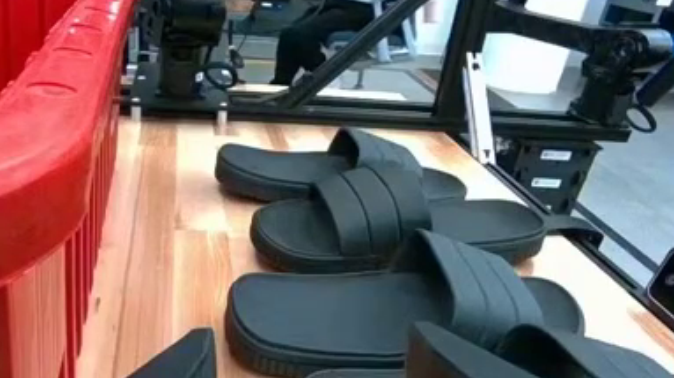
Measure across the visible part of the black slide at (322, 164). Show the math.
Physical span ≈ 19.0 cm
Edges: (215, 166), (419, 164)
Span in the image = √((419 − 215)² + (166 − 164)²) = 204 px
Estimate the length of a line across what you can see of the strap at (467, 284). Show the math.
Physical span ≈ 8.4 cm
Edges: (417, 232), (509, 329)
Span in the image = √((509 − 417)² + (329 − 232)²) = 134 px
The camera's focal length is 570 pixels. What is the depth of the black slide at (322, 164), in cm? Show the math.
Distance from the camera = focal length × physical span ÷ span in the image = 570 × 19.0 ÷ 204 = 53.1 cm
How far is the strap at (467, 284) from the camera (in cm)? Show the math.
Distance from the camera = focal length × physical span ÷ span in the image = 570 × 8.4 ÷ 134 = 35.7 cm
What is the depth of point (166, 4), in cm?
66.5
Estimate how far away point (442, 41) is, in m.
0.79
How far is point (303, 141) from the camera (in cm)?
70.3
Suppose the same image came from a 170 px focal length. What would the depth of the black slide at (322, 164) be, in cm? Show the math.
Distance from the camera = focal length × physical span ÷ span in the image = 170 × 19.0 ÷ 204 = 15.8 cm
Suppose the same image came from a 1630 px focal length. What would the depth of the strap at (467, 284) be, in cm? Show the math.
Distance from the camera = focal length × physical span ÷ span in the image = 1630 × 8.4 ÷ 134 = 102.2 cm
